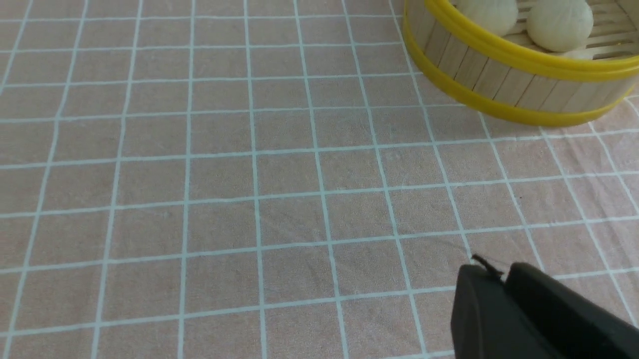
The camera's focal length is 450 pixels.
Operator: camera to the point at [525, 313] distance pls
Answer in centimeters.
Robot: 9.6
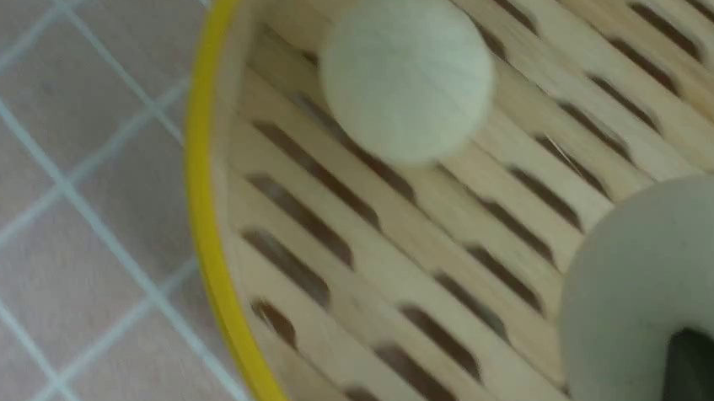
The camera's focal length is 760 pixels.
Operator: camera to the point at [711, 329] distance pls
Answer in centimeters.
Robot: 10.0
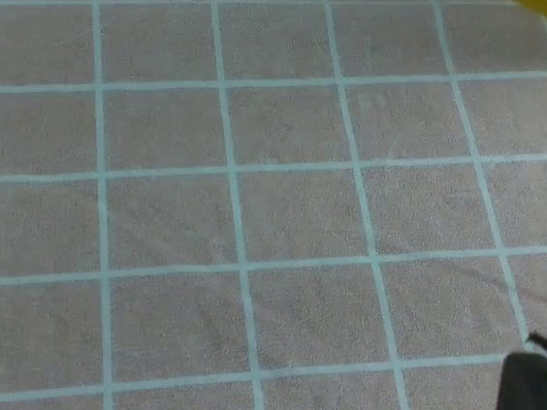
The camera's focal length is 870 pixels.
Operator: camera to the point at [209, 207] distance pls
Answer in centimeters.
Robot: 31.8
